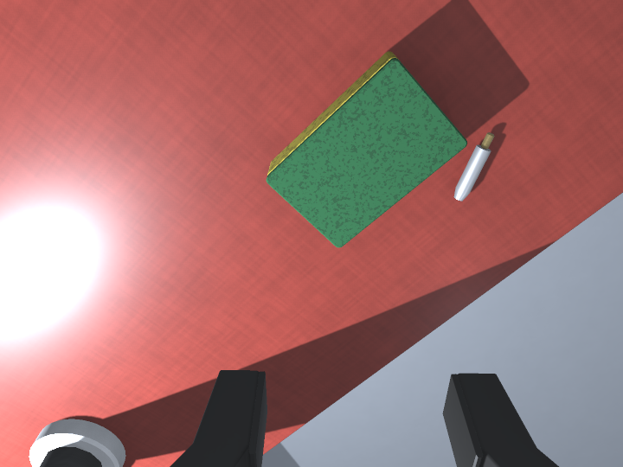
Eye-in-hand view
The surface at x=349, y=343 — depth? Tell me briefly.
The depth at the surface at x=349, y=343 is 439 mm.

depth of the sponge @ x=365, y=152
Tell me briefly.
The sponge @ x=365, y=152 appears at a camera distance of 319 mm.

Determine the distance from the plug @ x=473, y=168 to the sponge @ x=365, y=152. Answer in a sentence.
Taking depth into account, the plug @ x=473, y=168 and the sponge @ x=365, y=152 are 85 mm apart.

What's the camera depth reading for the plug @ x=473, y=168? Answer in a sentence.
By my estimate, the plug @ x=473, y=168 is 348 mm from the camera.

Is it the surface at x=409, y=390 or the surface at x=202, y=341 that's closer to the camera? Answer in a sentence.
Of the surface at x=202, y=341 and the surface at x=409, y=390, the one nearer the lens is the surface at x=202, y=341.

